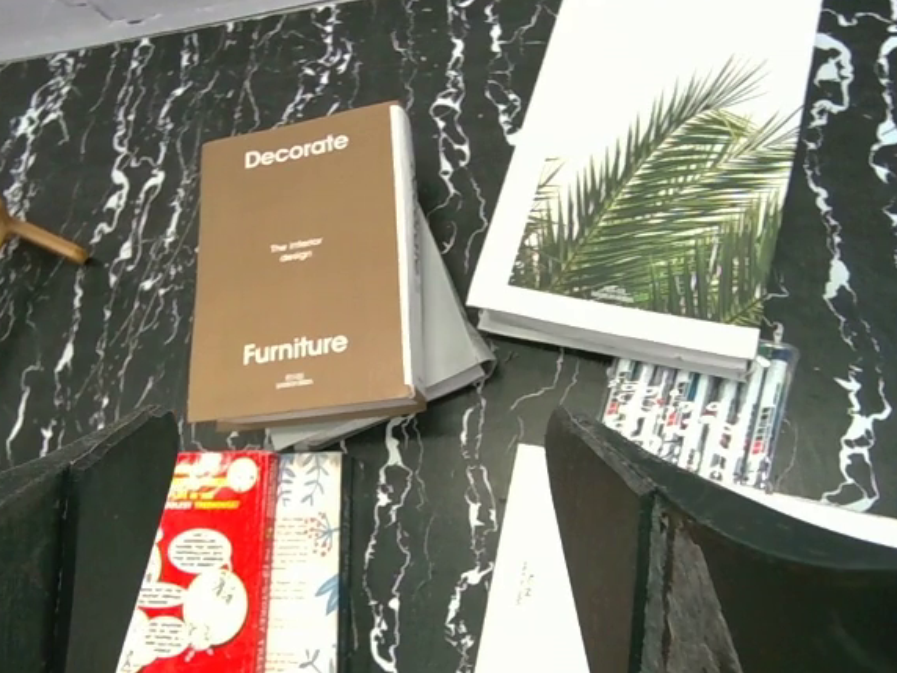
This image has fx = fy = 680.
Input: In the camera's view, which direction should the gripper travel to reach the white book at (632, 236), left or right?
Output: right
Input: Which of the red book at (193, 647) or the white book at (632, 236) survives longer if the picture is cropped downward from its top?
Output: the red book
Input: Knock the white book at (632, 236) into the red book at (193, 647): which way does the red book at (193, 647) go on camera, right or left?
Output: left
